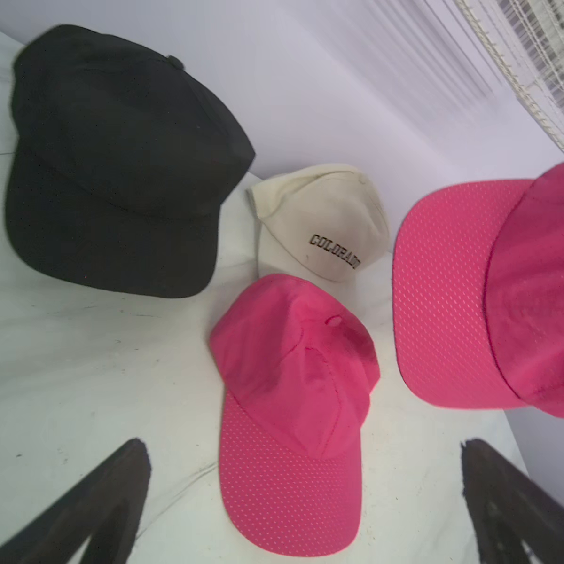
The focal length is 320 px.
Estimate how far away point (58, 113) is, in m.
0.251
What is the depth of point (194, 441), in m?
0.272
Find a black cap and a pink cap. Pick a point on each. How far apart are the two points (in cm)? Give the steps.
Black cap: pixel (133, 159), depth ≈ 26.9 cm
Pink cap: pixel (293, 349), depth ≈ 27.7 cm
Offset in the image plane ≈ 20.4 cm
Depth offset = 27.7 - 26.9 = 0.8 cm
Total distance = √(offset in the image plane² + depth offset²) = √(20.4² + 0.8²) = 20.4 cm
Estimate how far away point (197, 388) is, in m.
0.295
